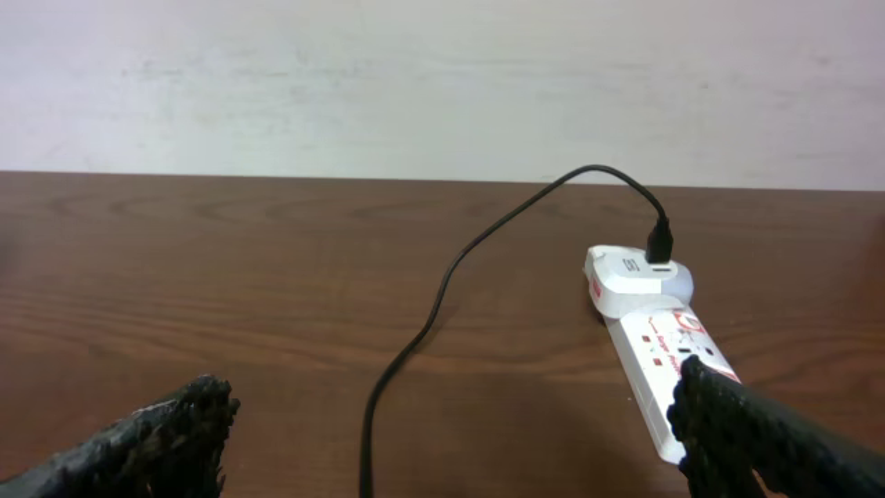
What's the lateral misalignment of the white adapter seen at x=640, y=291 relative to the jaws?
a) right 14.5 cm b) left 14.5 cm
a)
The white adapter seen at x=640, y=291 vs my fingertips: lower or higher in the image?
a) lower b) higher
b)
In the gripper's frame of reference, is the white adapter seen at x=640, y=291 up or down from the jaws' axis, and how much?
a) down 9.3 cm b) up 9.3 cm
a)
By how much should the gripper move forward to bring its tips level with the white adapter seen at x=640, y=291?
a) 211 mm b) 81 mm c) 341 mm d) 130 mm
a)
